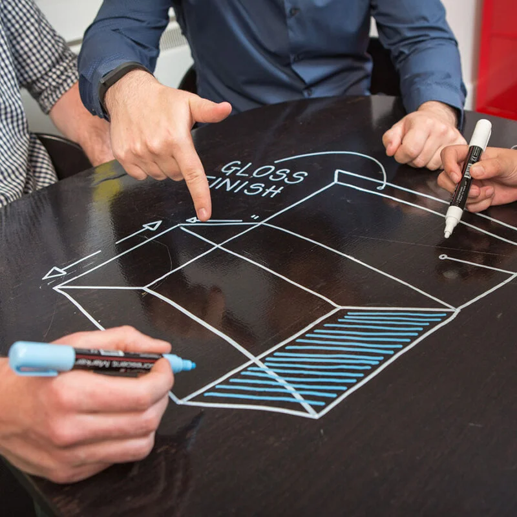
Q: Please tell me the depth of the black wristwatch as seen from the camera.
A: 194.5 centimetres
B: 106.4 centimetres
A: B
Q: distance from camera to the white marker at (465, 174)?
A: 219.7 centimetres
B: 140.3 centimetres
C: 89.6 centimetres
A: C
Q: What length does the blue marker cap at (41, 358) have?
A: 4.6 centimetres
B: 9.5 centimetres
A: A
